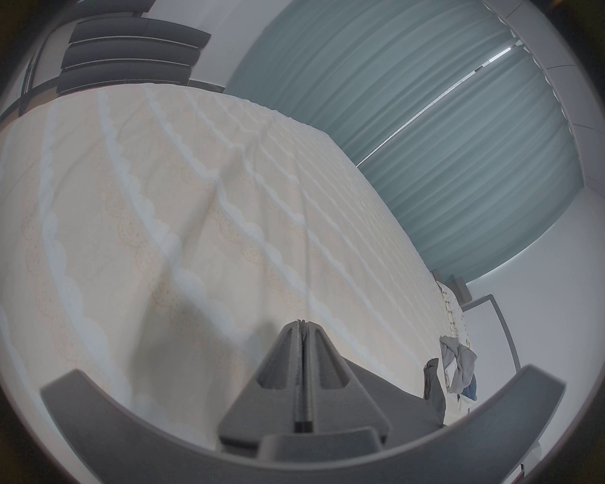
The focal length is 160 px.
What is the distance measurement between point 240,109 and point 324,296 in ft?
1.396

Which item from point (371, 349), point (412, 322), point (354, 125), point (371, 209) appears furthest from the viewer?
point (354, 125)

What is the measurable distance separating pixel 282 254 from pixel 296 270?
2.3 centimetres

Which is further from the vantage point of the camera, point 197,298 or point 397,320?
point 397,320

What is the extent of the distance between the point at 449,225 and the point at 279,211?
5.395 ft

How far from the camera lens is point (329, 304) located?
0.180 meters

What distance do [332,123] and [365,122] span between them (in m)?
0.277

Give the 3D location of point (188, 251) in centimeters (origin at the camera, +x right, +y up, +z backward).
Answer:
(-8.4, -0.7, -10.7)

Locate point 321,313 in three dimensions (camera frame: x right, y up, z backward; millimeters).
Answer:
(21, -77, -164)

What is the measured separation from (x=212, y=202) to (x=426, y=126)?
1534mm

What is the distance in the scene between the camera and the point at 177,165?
13.5cm

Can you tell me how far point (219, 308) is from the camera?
10.4 centimetres

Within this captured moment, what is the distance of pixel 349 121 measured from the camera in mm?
1107

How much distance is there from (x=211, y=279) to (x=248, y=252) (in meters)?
0.043

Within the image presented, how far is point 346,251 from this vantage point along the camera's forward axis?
27.1cm

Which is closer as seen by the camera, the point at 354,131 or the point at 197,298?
the point at 197,298

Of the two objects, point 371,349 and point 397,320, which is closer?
point 371,349

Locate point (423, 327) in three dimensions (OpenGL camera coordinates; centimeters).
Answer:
(37.2, -26.1, -38.4)

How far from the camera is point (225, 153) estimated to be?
19.3cm

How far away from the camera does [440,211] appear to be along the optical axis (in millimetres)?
1126

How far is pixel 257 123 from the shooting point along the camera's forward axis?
0.315 meters

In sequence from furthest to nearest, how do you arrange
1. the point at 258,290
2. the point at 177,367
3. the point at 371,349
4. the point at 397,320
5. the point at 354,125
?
the point at 354,125 > the point at 397,320 > the point at 371,349 > the point at 258,290 > the point at 177,367

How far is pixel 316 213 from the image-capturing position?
27.0cm
